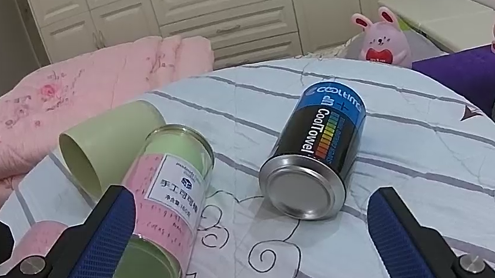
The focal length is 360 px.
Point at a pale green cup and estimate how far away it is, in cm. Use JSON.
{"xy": [101, 147], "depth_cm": 32.3}
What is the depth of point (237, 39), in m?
2.100
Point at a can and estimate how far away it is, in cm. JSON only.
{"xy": [307, 168], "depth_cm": 23.6}
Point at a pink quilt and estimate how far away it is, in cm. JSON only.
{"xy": [13, 134], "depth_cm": 90.5}
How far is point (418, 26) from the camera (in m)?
1.278
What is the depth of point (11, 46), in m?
2.948
